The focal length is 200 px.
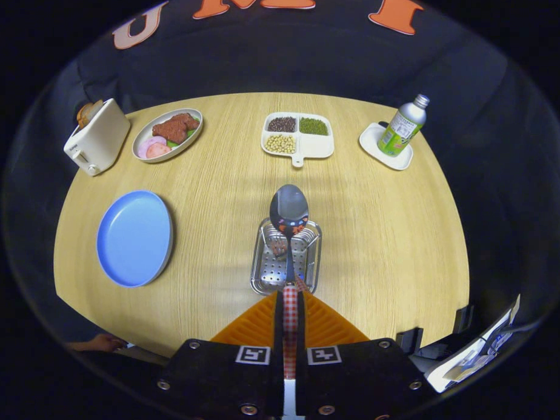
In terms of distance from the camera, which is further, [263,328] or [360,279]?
[360,279]

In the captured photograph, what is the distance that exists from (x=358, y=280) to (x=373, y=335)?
0.12 m

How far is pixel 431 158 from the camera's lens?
38.3 centimetres

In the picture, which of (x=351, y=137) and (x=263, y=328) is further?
(x=351, y=137)

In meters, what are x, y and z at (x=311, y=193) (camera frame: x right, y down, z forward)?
(0.054, -0.034, 0.340)

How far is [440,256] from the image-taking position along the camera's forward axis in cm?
27.6

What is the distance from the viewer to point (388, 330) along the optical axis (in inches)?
8.93

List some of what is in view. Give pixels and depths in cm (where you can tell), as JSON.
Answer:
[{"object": "spoon", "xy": [289, 209]}, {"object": "holder", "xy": [268, 273], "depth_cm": 26.3}]

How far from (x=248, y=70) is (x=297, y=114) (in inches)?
11.50

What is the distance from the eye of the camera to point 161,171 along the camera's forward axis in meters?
0.38

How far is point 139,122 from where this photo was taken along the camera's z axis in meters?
0.48

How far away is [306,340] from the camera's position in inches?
2.89

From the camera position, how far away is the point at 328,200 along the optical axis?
33.3cm

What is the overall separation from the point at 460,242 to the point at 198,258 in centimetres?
51.5

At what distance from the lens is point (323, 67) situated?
0.44 m

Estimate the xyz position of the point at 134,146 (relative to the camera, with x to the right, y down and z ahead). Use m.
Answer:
(-0.373, -0.185, 0.379)

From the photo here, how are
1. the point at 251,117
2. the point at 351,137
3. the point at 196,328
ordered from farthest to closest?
the point at 251,117 > the point at 351,137 > the point at 196,328

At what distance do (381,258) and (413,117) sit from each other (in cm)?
30.1
